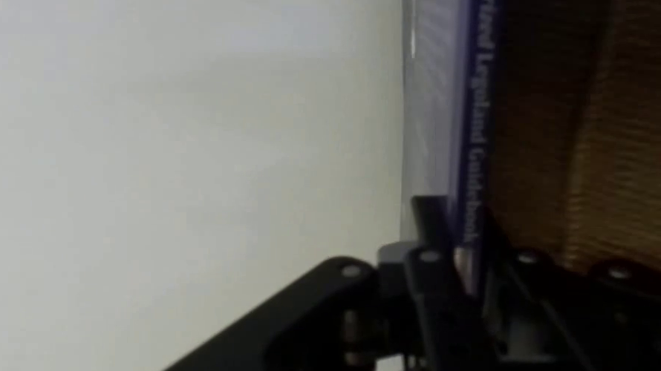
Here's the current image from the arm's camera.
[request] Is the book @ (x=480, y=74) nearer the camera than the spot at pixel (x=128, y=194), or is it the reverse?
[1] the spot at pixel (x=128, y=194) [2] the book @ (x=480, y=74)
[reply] 2
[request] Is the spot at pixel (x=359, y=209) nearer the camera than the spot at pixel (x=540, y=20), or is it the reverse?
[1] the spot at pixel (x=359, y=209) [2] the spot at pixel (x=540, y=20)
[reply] 2
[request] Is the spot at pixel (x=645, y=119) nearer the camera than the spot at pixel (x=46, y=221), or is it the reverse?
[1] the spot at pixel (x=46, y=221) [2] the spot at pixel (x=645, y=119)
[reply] 2
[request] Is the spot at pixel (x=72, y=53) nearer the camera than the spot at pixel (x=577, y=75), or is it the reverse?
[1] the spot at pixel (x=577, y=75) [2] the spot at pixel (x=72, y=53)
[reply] 1
